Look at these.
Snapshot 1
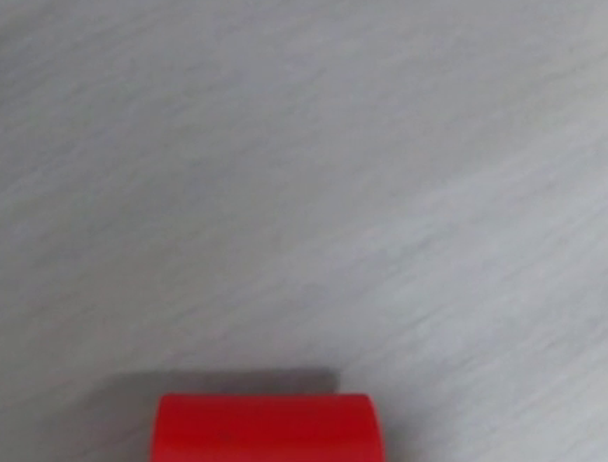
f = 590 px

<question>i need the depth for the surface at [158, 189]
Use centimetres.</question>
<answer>8.5 centimetres</answer>
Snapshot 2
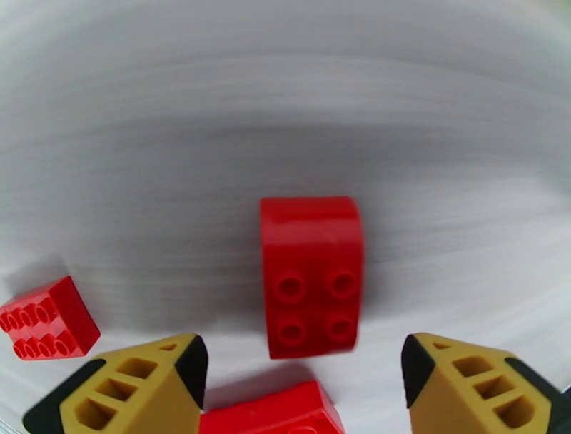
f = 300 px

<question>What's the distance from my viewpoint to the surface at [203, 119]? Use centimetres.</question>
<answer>9.3 centimetres</answer>
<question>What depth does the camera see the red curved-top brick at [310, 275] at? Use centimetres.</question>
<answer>8.5 centimetres</answer>
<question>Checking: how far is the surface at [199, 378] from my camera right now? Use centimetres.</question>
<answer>8.4 centimetres</answer>
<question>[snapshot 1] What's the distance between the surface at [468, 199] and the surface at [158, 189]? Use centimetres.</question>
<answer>4.9 centimetres</answer>
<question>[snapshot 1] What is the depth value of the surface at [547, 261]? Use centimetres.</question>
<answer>9.6 centimetres</answer>
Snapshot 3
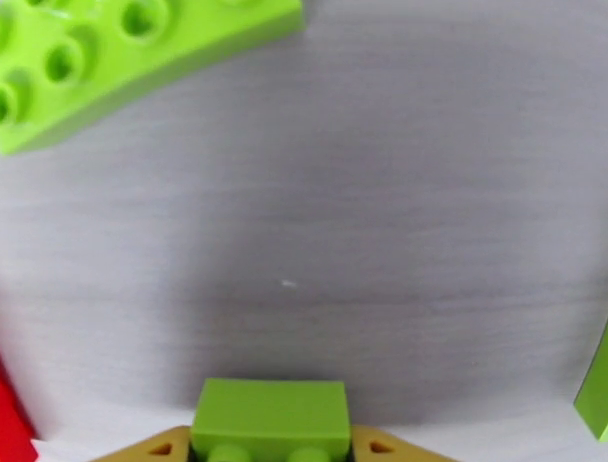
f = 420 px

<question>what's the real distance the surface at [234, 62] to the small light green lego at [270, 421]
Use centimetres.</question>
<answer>7.0 centimetres</answer>
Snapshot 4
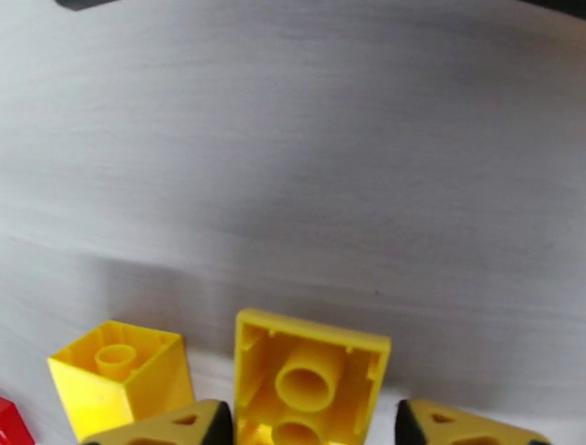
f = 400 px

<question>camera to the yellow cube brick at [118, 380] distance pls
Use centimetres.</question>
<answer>9.2 centimetres</answer>
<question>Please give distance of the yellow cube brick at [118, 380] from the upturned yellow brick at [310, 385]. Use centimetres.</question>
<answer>5.2 centimetres</answer>
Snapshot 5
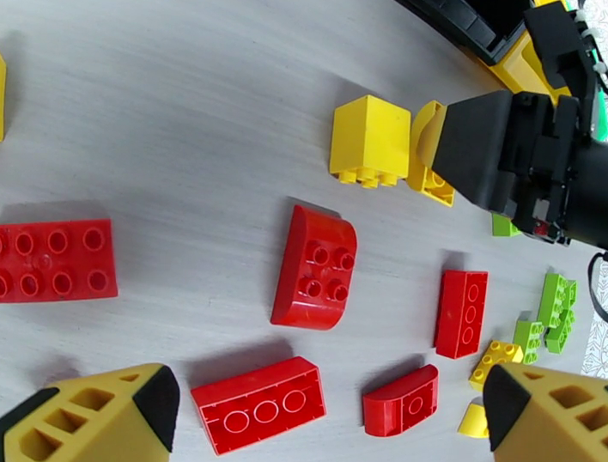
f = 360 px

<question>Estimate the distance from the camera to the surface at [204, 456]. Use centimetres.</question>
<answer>16.2 centimetres</answer>
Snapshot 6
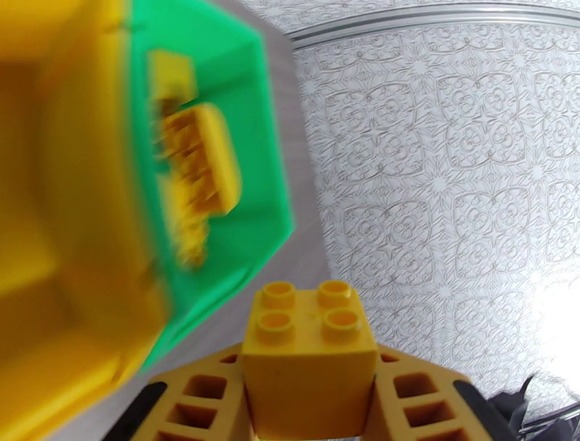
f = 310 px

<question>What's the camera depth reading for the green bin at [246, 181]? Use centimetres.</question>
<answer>19.5 centimetres</answer>
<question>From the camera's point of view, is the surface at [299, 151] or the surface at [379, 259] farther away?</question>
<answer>The surface at [379, 259]</answer>
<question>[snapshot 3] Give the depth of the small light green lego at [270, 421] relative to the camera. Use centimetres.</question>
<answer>7.5 centimetres</answer>
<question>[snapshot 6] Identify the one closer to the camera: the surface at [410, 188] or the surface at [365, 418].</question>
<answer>The surface at [365, 418]</answer>
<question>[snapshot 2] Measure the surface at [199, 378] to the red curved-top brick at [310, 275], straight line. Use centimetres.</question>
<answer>5.2 centimetres</answer>
